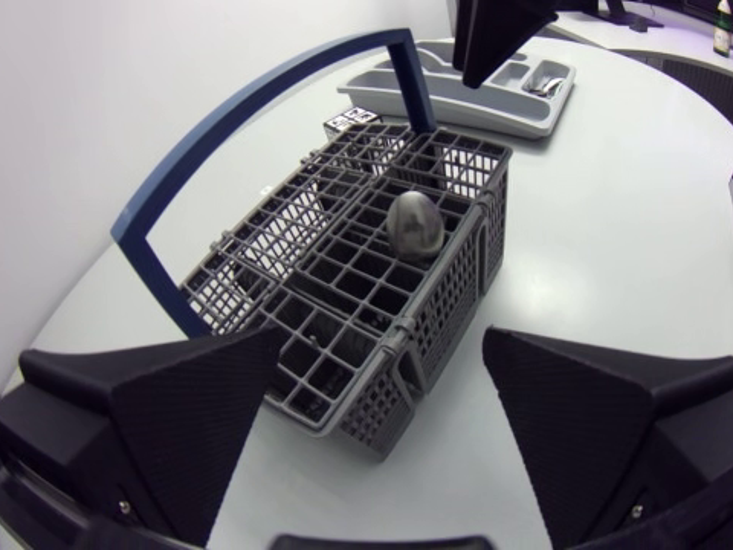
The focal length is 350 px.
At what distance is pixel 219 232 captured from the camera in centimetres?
44.5

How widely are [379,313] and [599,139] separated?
43.4 centimetres

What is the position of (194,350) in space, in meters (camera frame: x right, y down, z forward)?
(-0.037, 0.017, 0.067)

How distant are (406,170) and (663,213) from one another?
1.017 feet

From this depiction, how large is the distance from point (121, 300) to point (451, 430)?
46.9cm

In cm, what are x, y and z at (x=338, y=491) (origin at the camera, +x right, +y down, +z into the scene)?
(-2.2, 15.8, 21.8)

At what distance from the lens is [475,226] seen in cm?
19.1

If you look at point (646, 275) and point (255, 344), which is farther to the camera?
point (646, 275)

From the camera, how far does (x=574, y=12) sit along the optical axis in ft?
2.89

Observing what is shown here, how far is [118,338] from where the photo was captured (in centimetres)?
37.1

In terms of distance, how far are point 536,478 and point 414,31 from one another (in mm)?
1276

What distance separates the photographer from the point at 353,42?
0.491 ft

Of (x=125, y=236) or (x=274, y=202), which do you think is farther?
(x=274, y=202)

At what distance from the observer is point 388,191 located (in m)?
0.22

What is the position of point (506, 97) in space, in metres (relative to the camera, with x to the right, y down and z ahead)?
(0.208, -0.264, 0.437)

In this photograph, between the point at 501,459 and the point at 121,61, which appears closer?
the point at 501,459

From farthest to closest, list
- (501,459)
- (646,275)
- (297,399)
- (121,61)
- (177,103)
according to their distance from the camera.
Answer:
(177,103) → (121,61) → (646,275) → (501,459) → (297,399)

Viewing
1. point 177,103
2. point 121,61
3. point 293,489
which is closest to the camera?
point 293,489

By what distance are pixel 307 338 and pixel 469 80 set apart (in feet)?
0.62

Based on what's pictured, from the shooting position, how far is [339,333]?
16.1 cm

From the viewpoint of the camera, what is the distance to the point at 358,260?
186 mm

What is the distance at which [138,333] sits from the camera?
0.37 m

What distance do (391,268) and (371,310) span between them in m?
0.02
